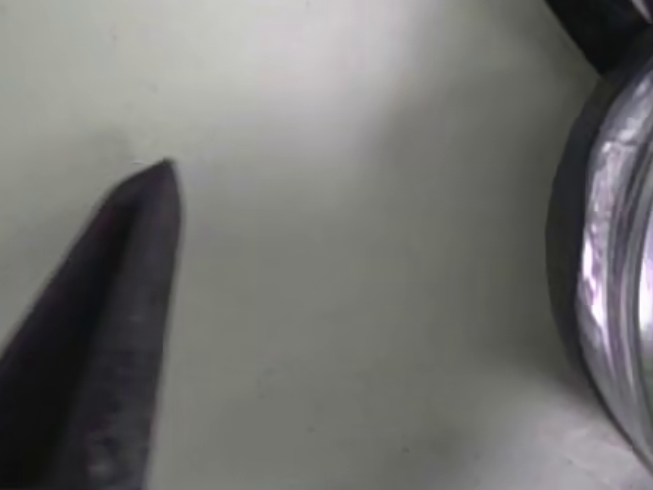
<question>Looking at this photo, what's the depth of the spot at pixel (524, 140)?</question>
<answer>14 centimetres</answer>
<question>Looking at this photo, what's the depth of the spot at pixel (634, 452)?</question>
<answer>15 centimetres</answer>
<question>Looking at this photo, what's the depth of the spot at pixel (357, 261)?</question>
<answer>15 centimetres</answer>
